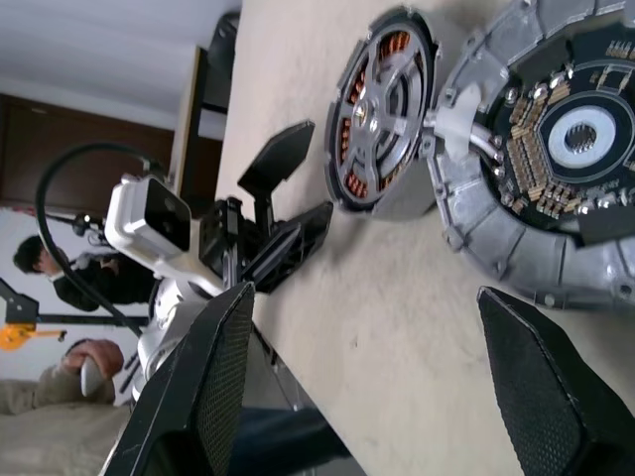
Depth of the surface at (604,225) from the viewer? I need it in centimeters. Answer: Looks like 8.6 centimeters.
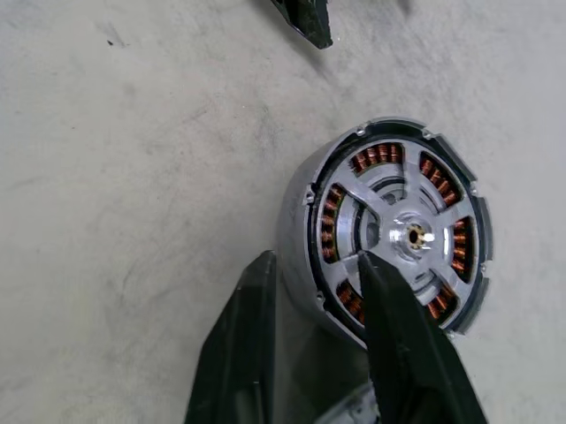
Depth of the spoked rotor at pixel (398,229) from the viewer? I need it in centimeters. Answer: Looks like 11.4 centimeters.
